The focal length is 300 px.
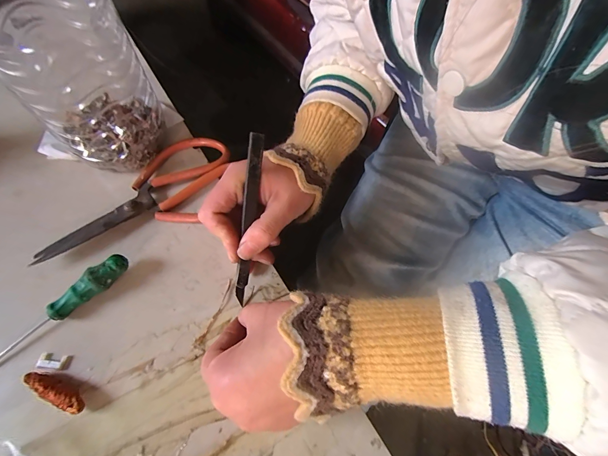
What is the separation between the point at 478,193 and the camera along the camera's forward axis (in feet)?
1.24

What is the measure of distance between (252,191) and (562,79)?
0.19 m

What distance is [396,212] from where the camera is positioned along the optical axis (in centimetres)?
36.9

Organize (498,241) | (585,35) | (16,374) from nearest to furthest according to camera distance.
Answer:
(585,35)
(16,374)
(498,241)

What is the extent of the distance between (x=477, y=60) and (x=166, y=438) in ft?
1.04

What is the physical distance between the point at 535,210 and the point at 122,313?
1.435 ft

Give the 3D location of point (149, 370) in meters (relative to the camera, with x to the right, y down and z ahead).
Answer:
(-0.123, 0.114, 0.237)

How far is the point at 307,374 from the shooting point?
0.15 metres

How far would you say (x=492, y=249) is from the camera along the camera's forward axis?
1.184 ft

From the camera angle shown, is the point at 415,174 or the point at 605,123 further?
the point at 415,174

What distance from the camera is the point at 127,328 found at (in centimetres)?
25.0

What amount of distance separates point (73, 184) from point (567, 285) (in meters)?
0.41

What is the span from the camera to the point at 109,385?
231 millimetres

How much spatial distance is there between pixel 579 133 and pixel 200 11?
1.48 metres

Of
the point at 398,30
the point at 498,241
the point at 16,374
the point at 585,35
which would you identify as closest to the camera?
the point at 585,35

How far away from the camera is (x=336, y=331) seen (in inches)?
6.01

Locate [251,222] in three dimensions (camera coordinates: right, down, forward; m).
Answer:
(-0.043, -0.005, 0.243)

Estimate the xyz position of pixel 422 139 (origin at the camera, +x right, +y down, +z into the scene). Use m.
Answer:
(0.120, -0.090, 0.301)

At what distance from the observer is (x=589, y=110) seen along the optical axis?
12.5cm

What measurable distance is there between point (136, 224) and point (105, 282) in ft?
0.21

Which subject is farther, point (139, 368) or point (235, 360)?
point (139, 368)

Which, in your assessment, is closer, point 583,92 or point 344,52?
point 583,92

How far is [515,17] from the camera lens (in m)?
0.14
